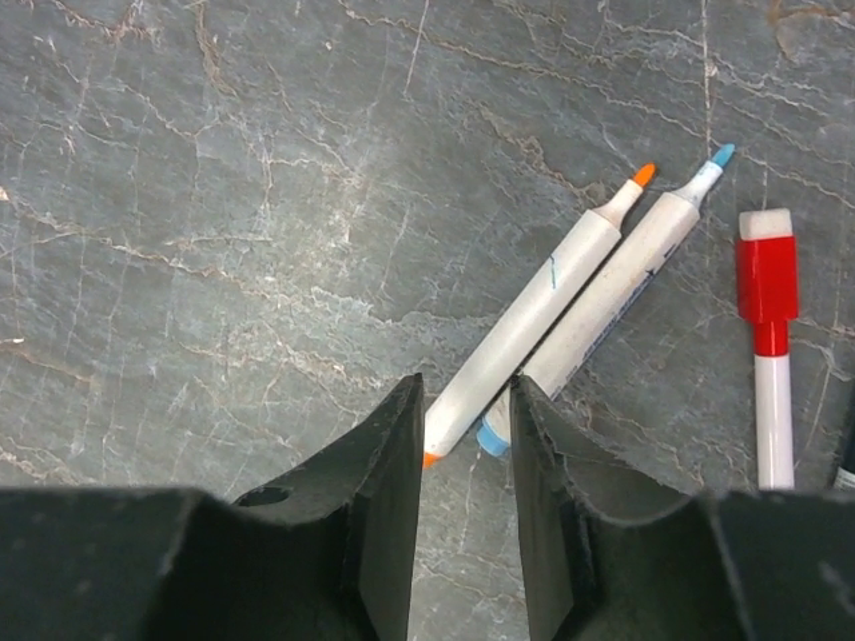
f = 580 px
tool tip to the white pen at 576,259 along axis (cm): 3.6
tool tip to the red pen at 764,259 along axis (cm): 3.1
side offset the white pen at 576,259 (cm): 3.1 right
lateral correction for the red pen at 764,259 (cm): 8.1 right
